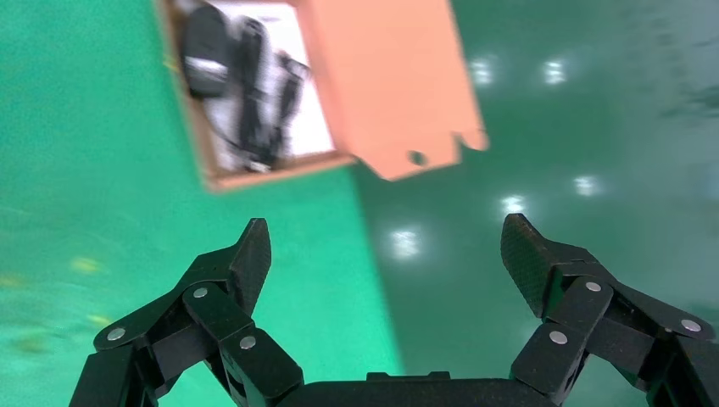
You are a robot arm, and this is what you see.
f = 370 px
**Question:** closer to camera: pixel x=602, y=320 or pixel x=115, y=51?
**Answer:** pixel x=602, y=320

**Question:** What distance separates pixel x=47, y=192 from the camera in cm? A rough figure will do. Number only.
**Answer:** 35

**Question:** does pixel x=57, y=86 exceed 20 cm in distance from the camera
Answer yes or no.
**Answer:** Yes.

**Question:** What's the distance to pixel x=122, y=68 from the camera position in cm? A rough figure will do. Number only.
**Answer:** 40

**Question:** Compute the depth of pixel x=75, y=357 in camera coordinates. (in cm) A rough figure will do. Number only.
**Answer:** 35

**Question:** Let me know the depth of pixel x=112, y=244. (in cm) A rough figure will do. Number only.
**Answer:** 37

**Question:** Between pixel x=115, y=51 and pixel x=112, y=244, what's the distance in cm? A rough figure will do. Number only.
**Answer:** 21

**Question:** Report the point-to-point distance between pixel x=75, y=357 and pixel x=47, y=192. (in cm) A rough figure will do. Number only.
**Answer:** 16

